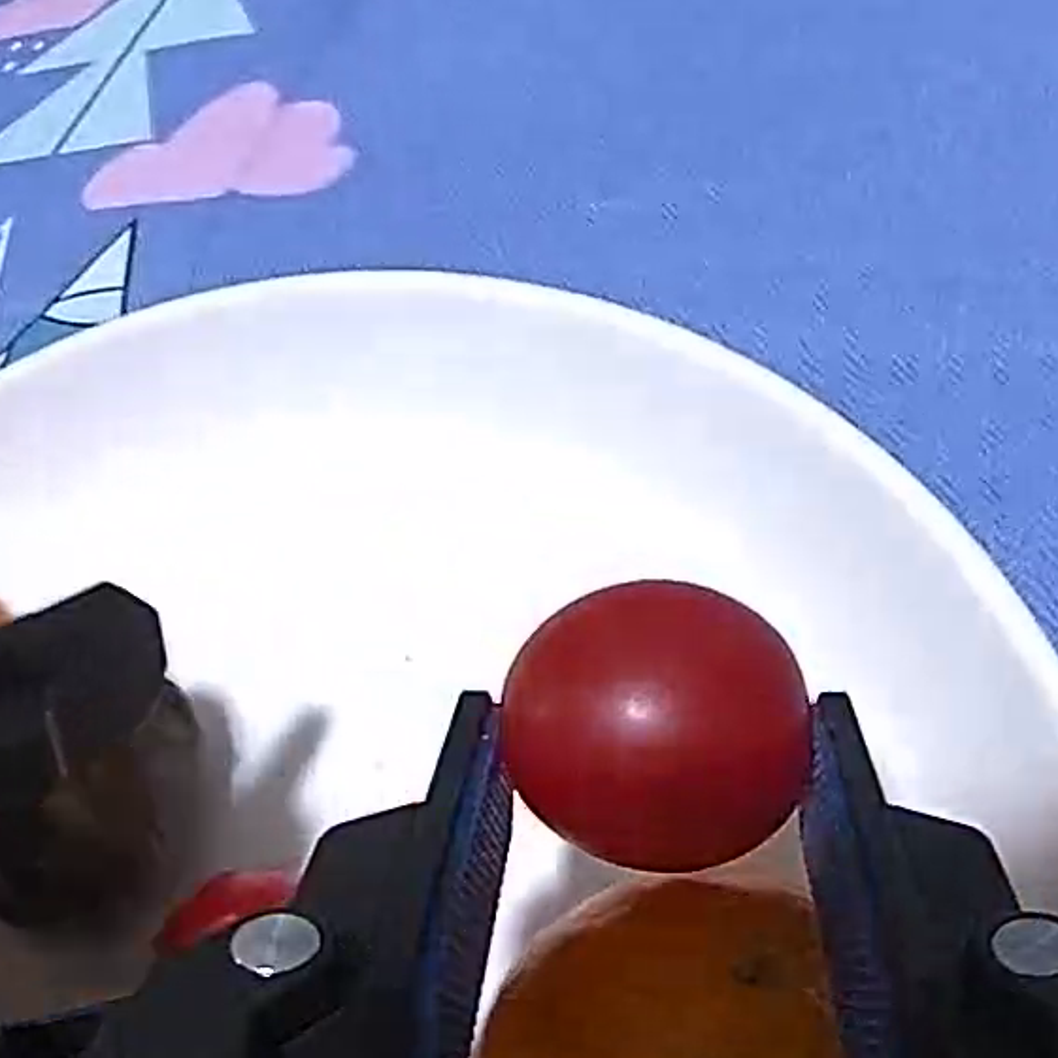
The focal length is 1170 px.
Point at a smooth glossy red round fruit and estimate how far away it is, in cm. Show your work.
Position in the image: (651, 710)
Endpoints: (500, 727), (810, 727)
Size in the image = 810 - 500 = 310 px
Physical size ≈ 3.0 cm
Depth = focal length * physical size / size in the image = 1170 * 3.0 / 310 = 11.3 cm
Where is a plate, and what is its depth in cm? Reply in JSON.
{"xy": [347, 479], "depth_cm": 19.7}
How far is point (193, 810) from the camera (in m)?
0.17
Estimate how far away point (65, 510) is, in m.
0.20
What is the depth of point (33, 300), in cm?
27.7
